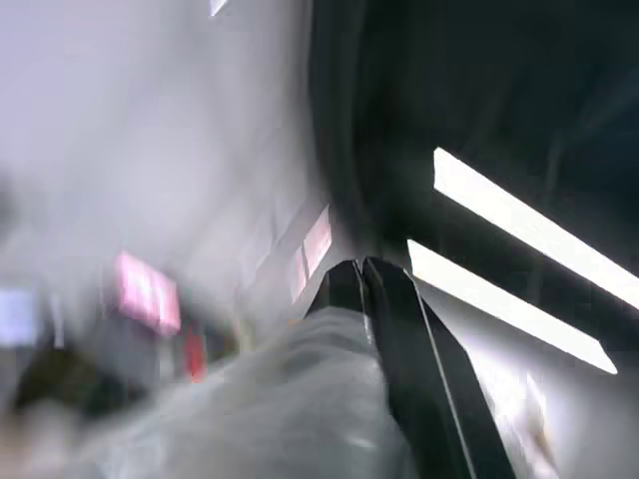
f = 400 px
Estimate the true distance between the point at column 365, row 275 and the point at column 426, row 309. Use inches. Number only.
0.7
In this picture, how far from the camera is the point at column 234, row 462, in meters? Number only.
0.062
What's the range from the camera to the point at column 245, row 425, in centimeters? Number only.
6.7
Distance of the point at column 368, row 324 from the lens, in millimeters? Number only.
74
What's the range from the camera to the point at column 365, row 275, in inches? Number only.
3.5
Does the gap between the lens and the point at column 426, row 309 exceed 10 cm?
no
